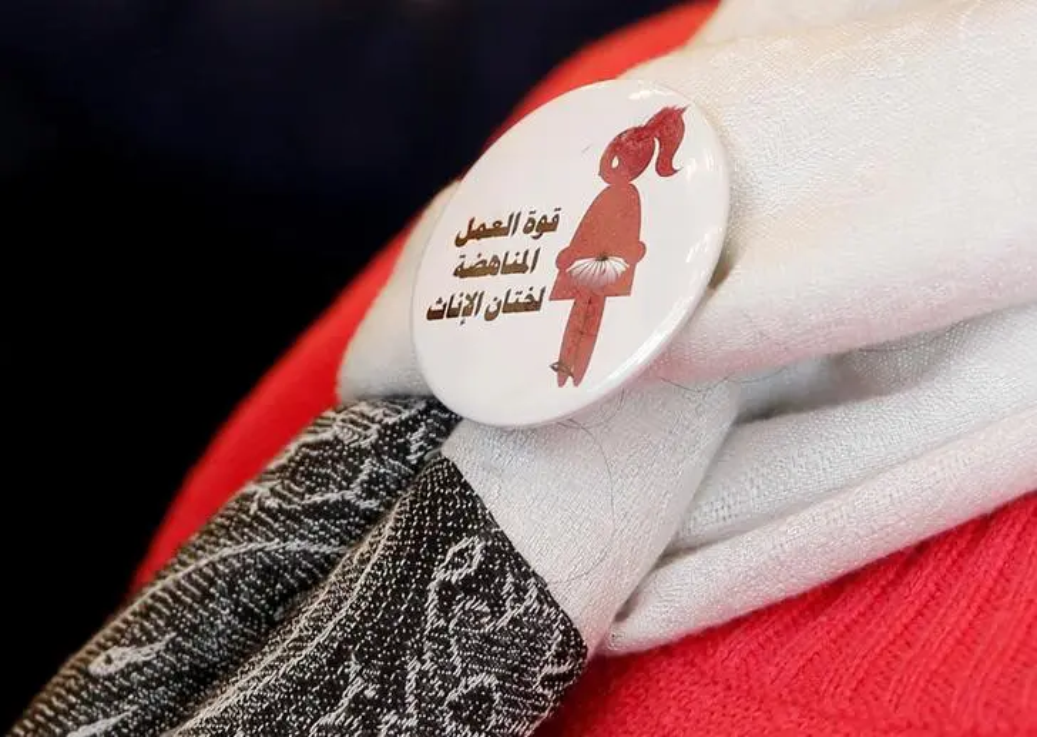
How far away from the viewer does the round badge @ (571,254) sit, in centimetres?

22.9

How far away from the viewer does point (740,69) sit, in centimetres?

23.5

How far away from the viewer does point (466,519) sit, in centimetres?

23.2

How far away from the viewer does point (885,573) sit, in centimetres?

23.8

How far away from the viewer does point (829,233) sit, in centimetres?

21.7

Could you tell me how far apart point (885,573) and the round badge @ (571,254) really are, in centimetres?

6.8

